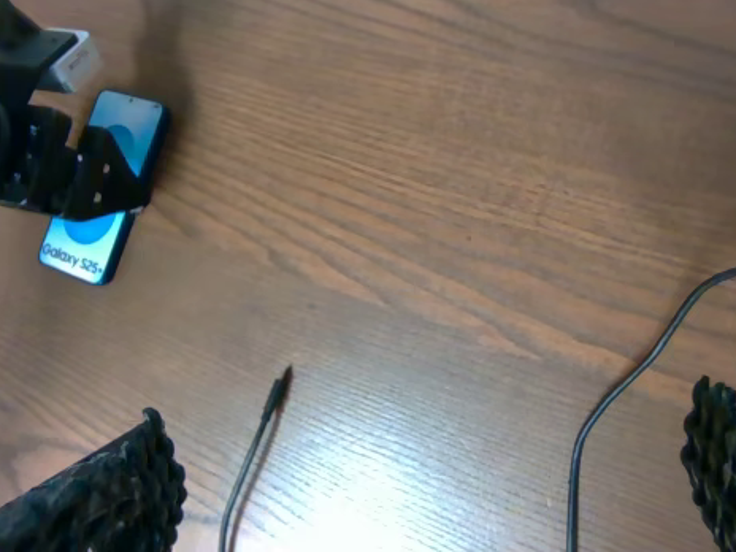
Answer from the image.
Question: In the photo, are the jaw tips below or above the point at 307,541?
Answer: above

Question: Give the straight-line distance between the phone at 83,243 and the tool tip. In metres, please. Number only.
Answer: 0.417

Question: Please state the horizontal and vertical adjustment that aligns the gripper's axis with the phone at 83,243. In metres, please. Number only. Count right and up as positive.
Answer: [-0.269, -0.084]

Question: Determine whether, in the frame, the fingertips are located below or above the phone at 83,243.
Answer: below

